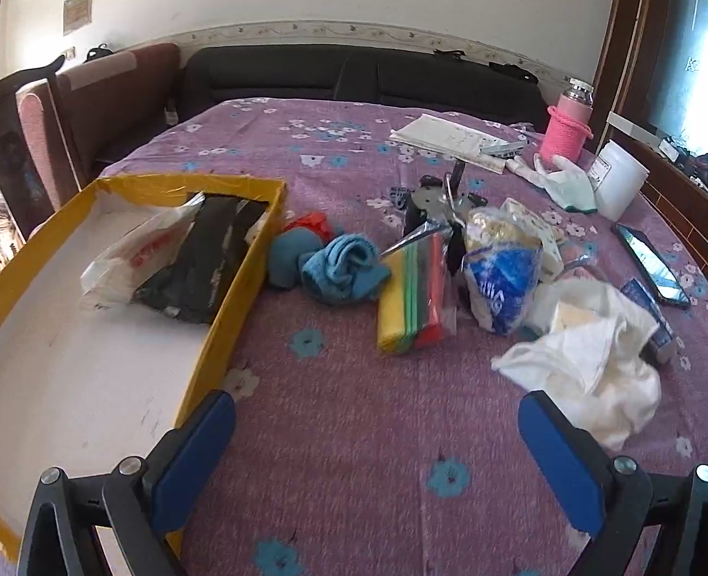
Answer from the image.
1. What's the range from the camera to the yellow-rimmed box at [241, 277]? I need it in mm. Roughly is fine. Leave out the unit.
186
2. Depth reading at the spot at pixel [165, 61]? I need it in mm. Roughly is fine. Leave out the unit.
1244
3. The white cloth at [589, 359] from the spot at pixel [375, 52], distance? I need it in mm. Roughly is fine. Leave out the unit.
1610
4. I need to know: is the black packet at [200, 266] over 290 mm from the camera?
No.
